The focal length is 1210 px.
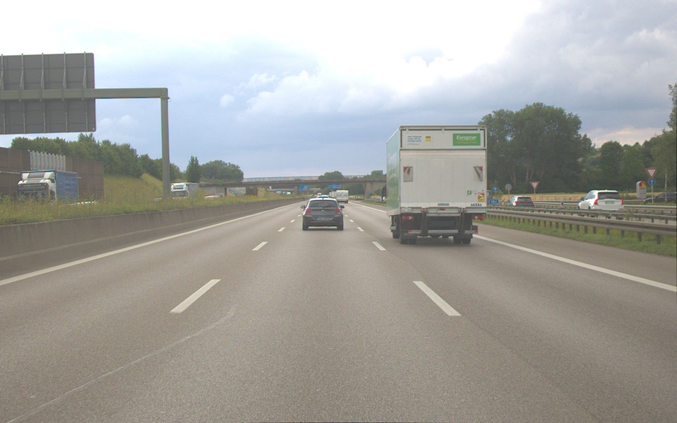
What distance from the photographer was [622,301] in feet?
55.3

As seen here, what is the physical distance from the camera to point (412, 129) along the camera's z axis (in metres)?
33.6

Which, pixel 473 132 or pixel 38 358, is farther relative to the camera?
pixel 473 132

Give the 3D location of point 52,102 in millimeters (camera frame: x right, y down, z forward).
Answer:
(-15515, -5724, 66074)

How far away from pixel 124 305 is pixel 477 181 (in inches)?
742

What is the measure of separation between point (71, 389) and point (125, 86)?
57273 mm

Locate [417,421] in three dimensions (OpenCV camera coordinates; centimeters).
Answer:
(54, 142, 807)

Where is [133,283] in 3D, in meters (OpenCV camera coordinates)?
(-3.36, 1.25, 20.02)

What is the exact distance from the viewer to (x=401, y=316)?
14.9m

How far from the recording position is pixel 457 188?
33692 mm

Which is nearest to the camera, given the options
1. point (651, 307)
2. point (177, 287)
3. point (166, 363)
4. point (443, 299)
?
point (166, 363)

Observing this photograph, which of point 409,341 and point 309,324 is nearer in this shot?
point 409,341

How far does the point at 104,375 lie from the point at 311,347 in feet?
8.12

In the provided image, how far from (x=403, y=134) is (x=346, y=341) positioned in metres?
26.0

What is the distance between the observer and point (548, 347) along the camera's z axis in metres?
12.0

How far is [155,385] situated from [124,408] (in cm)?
105

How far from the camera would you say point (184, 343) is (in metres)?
12.1

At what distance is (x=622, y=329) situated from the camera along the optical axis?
13.5 metres

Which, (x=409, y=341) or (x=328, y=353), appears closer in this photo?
(x=328, y=353)

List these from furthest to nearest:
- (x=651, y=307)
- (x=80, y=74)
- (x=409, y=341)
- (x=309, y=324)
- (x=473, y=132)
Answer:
(x=80, y=74) → (x=473, y=132) → (x=651, y=307) → (x=309, y=324) → (x=409, y=341)

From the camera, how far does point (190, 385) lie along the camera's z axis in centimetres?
948

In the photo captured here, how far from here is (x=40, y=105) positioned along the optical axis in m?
66.2

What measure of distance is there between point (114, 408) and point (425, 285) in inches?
464
